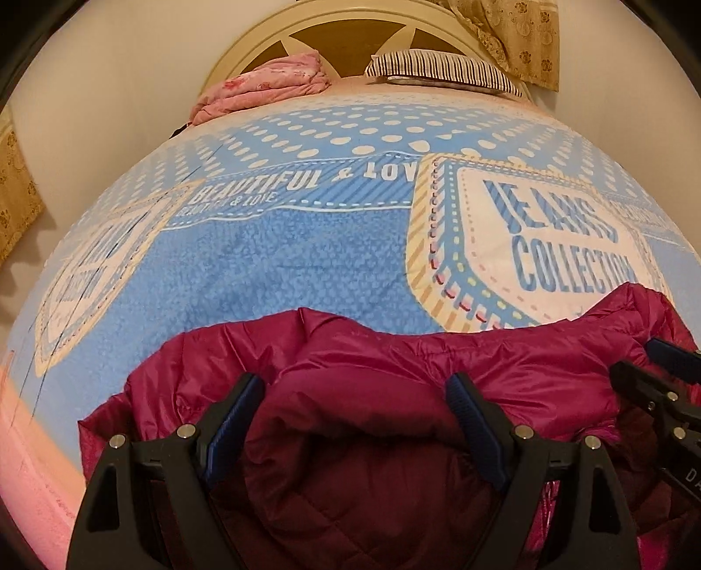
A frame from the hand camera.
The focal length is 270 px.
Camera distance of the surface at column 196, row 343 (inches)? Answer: 4.4in.
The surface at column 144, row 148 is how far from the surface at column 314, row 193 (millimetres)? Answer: 2019mm.
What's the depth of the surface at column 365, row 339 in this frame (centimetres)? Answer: 11.2cm.
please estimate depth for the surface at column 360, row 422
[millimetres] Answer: 80mm.
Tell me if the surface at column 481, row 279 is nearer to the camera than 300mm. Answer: Yes.
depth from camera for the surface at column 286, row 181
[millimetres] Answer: 268mm.
